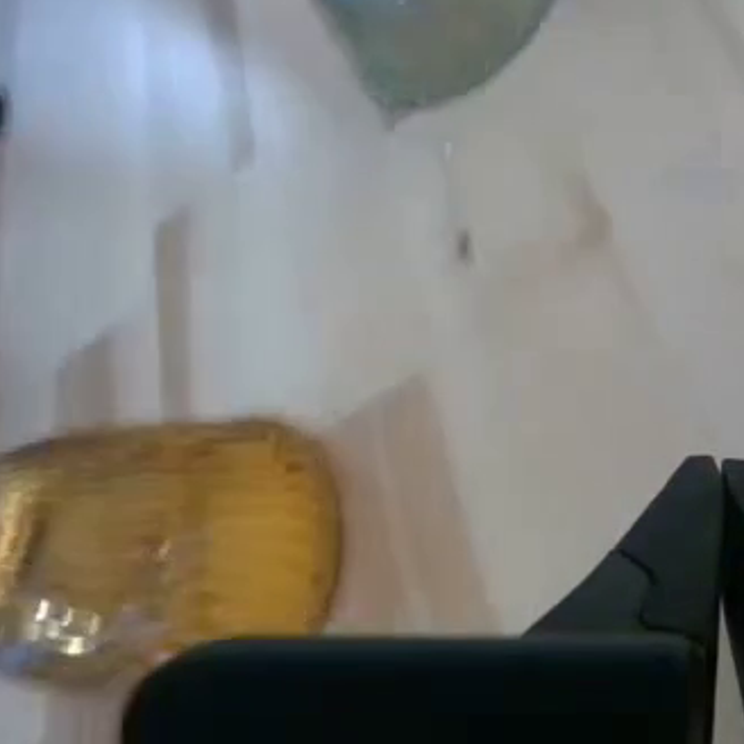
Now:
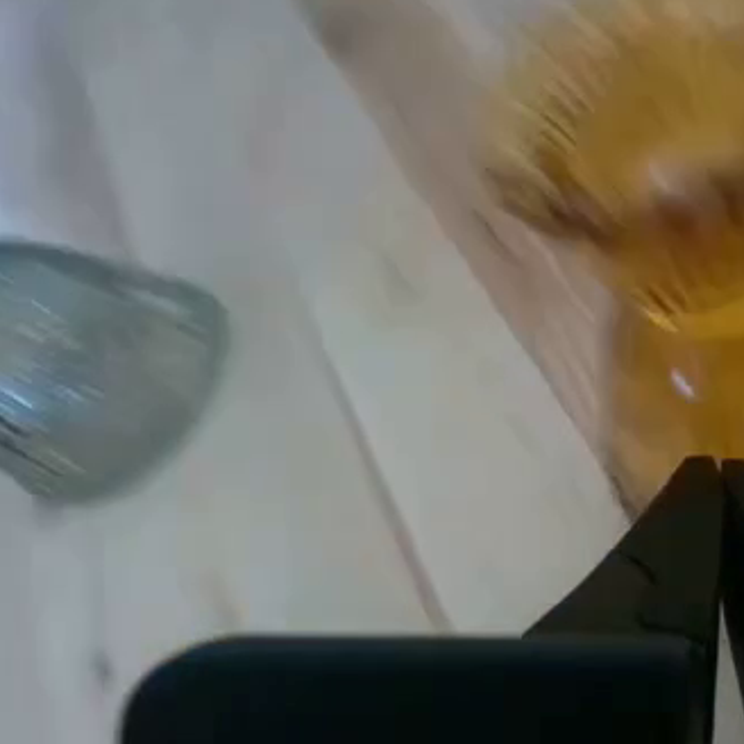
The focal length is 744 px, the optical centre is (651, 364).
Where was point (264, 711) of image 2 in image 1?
on the gripper
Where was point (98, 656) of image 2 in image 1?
[461, 233]
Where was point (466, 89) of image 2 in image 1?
out of view
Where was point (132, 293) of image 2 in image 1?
out of view
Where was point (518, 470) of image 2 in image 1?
out of view
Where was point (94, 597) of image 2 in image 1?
[442, 182]
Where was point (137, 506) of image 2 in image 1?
[478, 102]
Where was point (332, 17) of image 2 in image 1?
out of view
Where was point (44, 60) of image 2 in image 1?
out of view
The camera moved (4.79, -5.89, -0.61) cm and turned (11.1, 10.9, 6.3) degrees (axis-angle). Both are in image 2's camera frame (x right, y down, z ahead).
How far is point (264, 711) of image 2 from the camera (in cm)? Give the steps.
In image 1: it moves with the camera, so can't triangulate
Estimated depth ≈ 3.6 cm
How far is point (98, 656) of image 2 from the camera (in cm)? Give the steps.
In image 1: (461, 233)
Lens distortion: small
Corrected for the turn = (461, 233) rotated by (-11.1, -10.9, -6.3) degrees = (298, 405)
Parallax in y = 405 - 656 = -251 px
Pixels from centre = 405 - 364 = 41 px
Depth = (focal length · move down - pixels from centre · move ahead) / parallax = (744 · (-5.89) - 41 · (-0.61)) / (-251) = (-4382.16 - (-25.01)) / (-251) = -4357.15 / (-251) = 17.4 cm
